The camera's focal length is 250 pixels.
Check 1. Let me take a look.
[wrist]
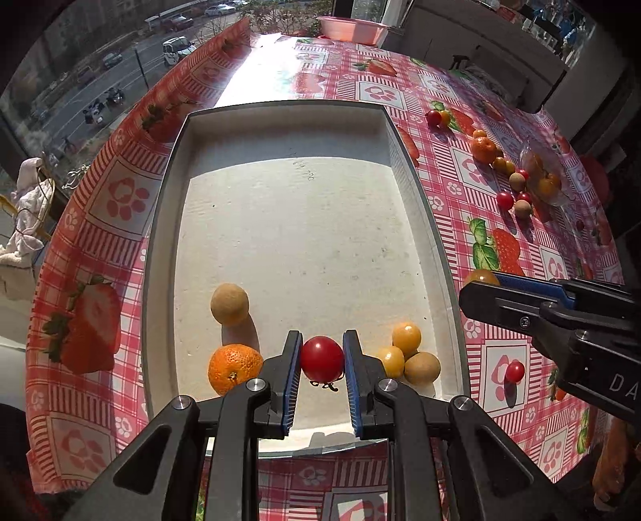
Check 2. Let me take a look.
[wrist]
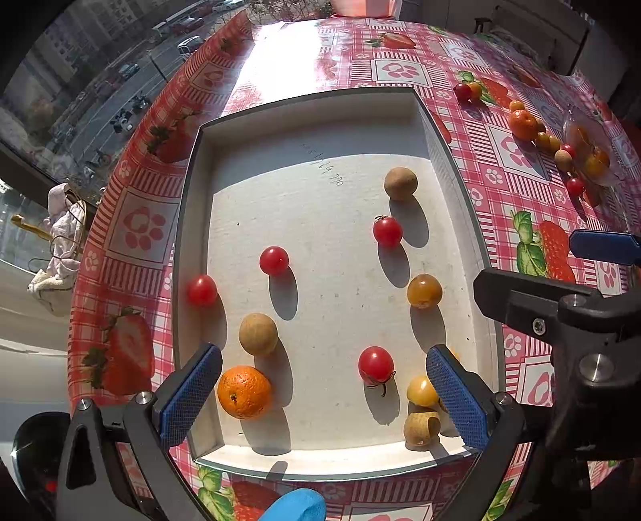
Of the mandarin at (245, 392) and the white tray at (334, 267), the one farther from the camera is the white tray.
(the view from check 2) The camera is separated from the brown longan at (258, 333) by 0.145 m.
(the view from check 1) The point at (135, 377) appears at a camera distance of 0.139 m.
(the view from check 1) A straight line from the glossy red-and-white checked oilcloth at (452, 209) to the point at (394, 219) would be 0.075 m long.
